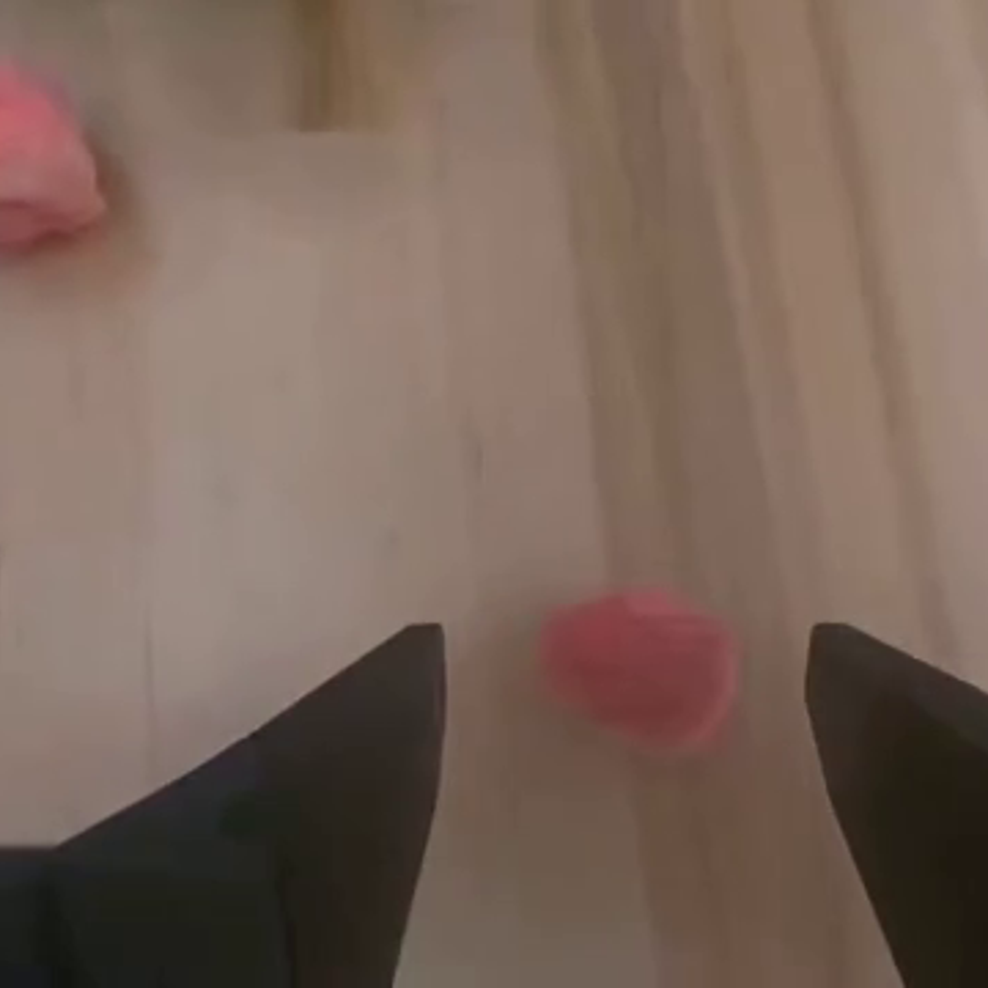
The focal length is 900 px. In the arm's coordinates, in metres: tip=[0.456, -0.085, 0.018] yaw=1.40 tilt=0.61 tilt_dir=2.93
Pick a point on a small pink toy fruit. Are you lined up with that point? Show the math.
Small pink toy fruit: at (638, 668)
Spot straight below the gripper: (635, 656)
Gap right in the picture ≈ 0.000 m
Gap up in the picture ≈ -0.001 m
Picture right, in the arm's axes = (cos(yaw), sin(yaw)) = (cos(1.40), sin(1.40)) = (0.170, 0.985)
Picture up, in the arm's axes = (-sin(yaw), cos(yaw)) = (-0.985, 0.170)
Move = gap right · picture right + gap up · picture up = 0.000 · (0.170, 0.985) + (-0.001) · (-0.985, 0.170) = (0.001, 0.000) m
New position = tip + move = (0.456, -0.085) + (0.001, 0.000) = (0.457, -0.085) m
Distance to move = √(0.001² + 0.000²) = 0.001 m
Lined up (within 0.02 m)? 0.001 < 0.02, so yes
